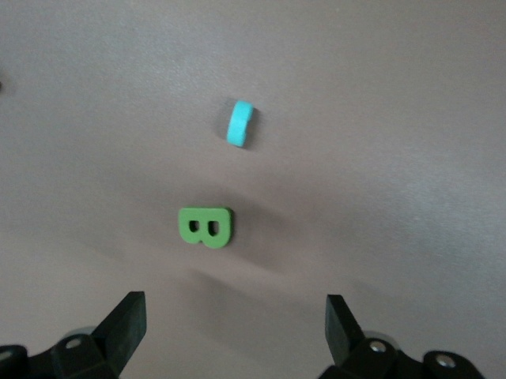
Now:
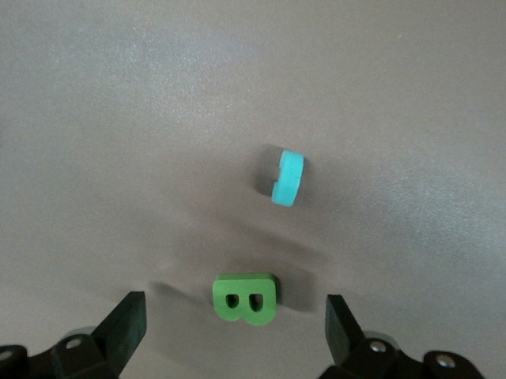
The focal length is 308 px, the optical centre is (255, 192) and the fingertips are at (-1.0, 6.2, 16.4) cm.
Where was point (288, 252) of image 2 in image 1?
[242, 189]
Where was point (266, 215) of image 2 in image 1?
[222, 155]
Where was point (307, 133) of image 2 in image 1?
[258, 86]
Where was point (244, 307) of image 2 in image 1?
[203, 232]
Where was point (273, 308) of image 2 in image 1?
[227, 233]
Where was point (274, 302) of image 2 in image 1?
[229, 228]
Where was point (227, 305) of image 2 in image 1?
[190, 230]
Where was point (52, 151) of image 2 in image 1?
[54, 97]
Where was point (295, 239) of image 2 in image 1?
[248, 178]
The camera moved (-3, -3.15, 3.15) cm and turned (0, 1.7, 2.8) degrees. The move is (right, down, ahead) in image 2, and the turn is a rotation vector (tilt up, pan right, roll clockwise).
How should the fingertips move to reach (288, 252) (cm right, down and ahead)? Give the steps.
Same point in image 1: (242, 189)
Lens distortion: small
Corrected for the turn = (242, 189) rotated by (0, -1.7, -2.8) degrees = (233, 190)
Disparity in y = 190 - 252 = -62 px
Pixels from centre = 190 - 192 = -2 px
Depth = (focal length * move down - pixels from centre * move ahead) / disparity = (308 * (-3.15) - (-2) * 3.15) / (-62) = (-970.2 - (-6.3)) / (-62) = -963.9 / (-62) = 15.5 cm
Right of the camera = (x - centre x) * depth / focal length = (288 - 255) * 15.5 / 308 = 1.7 cm
Down from the camera = (y - centre y) * depth / focal length = (252 - 192) * 15.5 / 308 = 3.0 cm
Offset = (right, down, depth) - fingertips = (1.7, 3.0, 15.5) - (-1.0, 6.2, 16.4) = (2.7, -3.2, -0.9) cm
Is that point where the fingertips would close? no
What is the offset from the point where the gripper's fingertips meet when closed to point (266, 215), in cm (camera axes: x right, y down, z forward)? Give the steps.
Same point in image 1: (222, 155)
Lens distortion: small
Corrected for the turn = (222, 155) rotated by (0, -1.7, -2.8) degrees = (211, 157)
Disparity in y = 157 - 215 = -58 px
Pixels from centre = 157 - 192 = -35 px
Depth = (focal length * move down - pixels from centre * move ahead) / disparity = (308 * (-3.15) - (-35) * 3.15) / (-58) = (-970.2 - (-110.25)) / (-58) = -859.95 / (-58) = 14.8 cm
Right of the camera = (x - centre x) * depth / focal length = (266 - 255) * 14.8 / 308 = 0.5 cm
Down from the camera = (y - centre y) * depth / focal length = (215 - 192) * 14.8 / 308 = 1.1 cm
Offset = (right, down, depth) - fingertips = (0.5, 1.1, 14.8) - (-1.0, 6.2, 16.4) = (1.5, -5.1, -1.6) cm
Is that point where the fingertips would close? no
